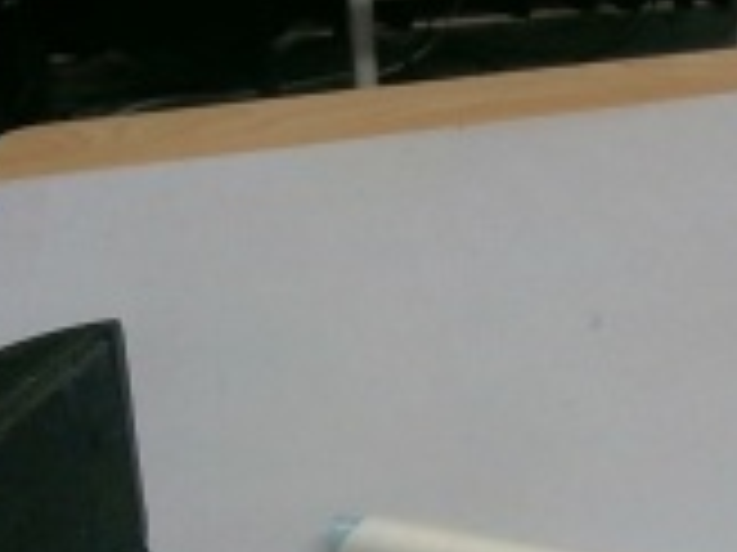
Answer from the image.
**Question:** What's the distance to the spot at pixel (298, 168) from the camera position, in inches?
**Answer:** 15.6in

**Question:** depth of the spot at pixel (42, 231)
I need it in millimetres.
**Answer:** 368mm

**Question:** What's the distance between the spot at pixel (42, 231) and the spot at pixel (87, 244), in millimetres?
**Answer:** 21mm

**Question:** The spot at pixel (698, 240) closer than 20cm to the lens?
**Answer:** nope

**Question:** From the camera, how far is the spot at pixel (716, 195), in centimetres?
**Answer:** 36.2cm

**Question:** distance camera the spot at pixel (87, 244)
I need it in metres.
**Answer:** 0.358m

